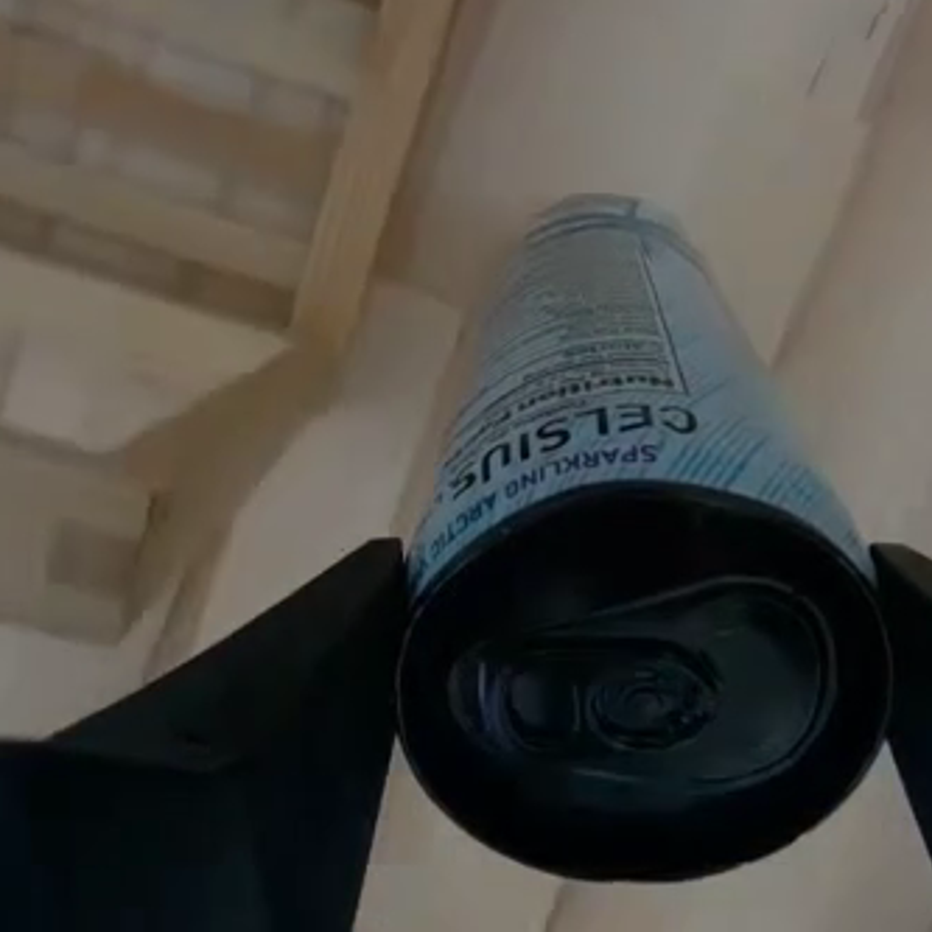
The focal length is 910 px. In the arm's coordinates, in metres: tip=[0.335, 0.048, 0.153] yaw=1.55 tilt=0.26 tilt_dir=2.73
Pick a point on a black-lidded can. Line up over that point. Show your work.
Black-lidded can: at (645, 692)
Going straight down, the gripper lands at: (658, 594)
Gap right in the picture ≈ -0.003 m
Gap up in the picture ≈ -0.008 m
Picture right, in the arm's axes = (cos(yaw), sin(yaw)) = (cos(1.55), sin(1.55)) = (0.021, 1.000)
Picture up, in the arm's axes = (-sin(yaw), cos(yaw)) = (-1.000, 0.021)
Move = gap right × picture right + gap up × picture up = -0.003 × (0.021, 1.000) + (-0.008) × (-1.000, 0.021) = (0.008, -0.003) m
Target = tip + move = (0.335, 0.048) + (0.008, -0.003) = (0.343, 0.045) m
Distance to move = √(0.008² + (-0.003)²) = 0.009 m
Lined up already (within 0.02 m)? 0.009 < 0.02, so yes
